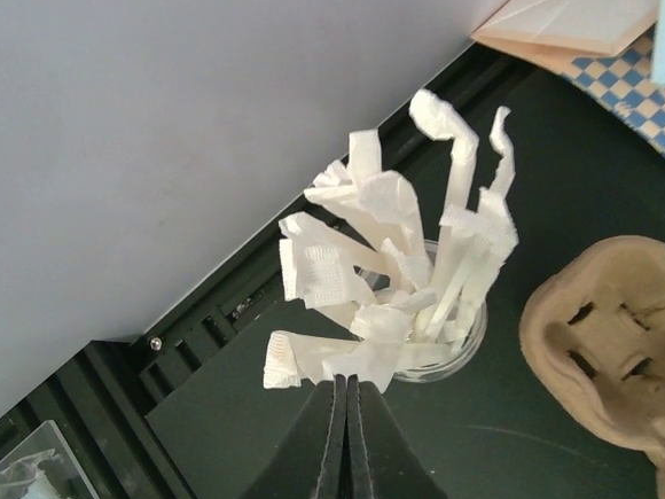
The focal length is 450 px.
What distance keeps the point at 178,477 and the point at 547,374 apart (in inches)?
10.47

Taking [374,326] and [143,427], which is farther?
[143,427]

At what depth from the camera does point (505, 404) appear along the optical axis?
0.995ft

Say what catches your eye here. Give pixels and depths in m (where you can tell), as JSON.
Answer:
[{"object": "glass jar", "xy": [446, 355]}, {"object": "white paper packet", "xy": [343, 361], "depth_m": 0.116}, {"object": "brown pulp cup tray", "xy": [618, 337], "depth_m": 0.281}]

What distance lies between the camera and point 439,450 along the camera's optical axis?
30.4cm

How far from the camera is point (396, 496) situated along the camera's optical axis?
5.1 cm

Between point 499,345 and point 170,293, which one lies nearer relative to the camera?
point 499,345

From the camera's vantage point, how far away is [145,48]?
20.4 centimetres

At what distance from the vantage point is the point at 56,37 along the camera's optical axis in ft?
0.578

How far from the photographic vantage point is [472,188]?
1.127 feet

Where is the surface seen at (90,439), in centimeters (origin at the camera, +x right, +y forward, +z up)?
(-18.7, 34.9, -14.7)

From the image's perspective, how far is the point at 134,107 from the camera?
0.224 m

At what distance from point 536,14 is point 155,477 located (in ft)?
1.539

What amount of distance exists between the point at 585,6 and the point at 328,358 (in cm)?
35.6

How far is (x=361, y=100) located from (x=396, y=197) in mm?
268

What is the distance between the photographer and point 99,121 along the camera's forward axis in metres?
0.217

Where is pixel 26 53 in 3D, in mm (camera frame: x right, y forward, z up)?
(-117, 174, 75)

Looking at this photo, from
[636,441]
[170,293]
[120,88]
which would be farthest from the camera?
[170,293]
